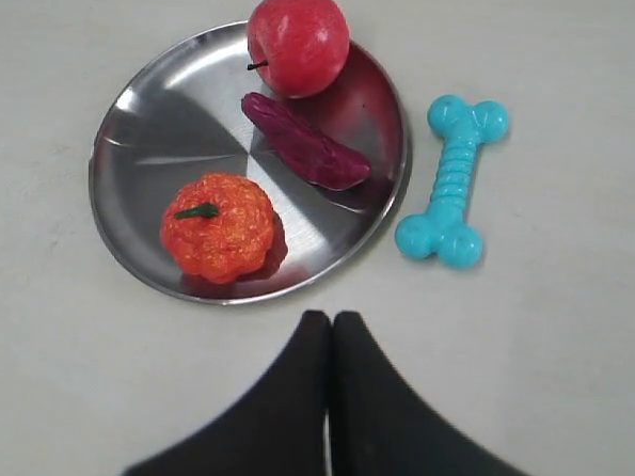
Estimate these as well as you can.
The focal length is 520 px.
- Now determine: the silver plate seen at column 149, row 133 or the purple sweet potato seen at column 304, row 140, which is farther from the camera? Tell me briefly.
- The silver plate is farther.
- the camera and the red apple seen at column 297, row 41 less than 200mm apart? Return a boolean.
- false
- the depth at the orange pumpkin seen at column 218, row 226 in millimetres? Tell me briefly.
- Roughly 355mm.
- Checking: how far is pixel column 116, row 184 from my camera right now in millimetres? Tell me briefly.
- It's roughly 431mm from the lens.
